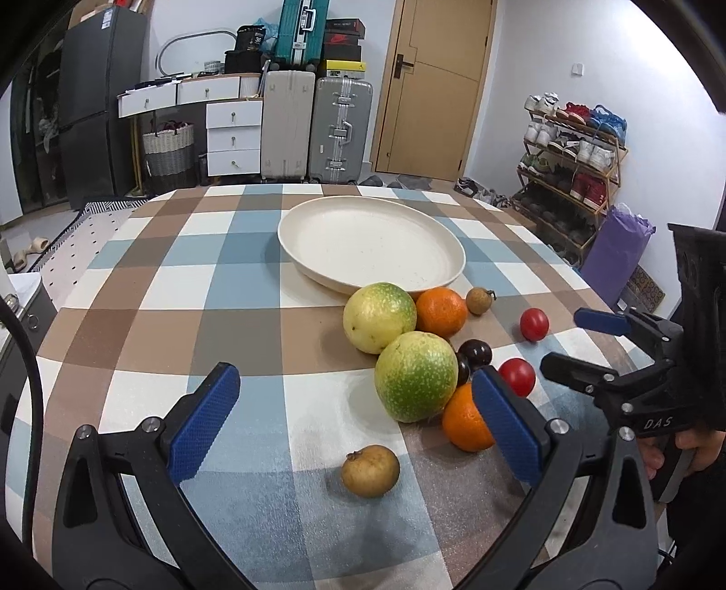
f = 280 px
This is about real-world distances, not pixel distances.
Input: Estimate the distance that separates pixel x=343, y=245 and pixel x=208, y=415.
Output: 285 mm.
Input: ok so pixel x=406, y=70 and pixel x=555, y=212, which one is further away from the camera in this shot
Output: Pixel x=406, y=70.
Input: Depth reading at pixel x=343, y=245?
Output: 341 mm.
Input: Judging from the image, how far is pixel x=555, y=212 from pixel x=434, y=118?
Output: 1646 mm.
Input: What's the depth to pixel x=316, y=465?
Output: 142 mm.
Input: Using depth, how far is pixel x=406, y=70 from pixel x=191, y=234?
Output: 2746 mm.
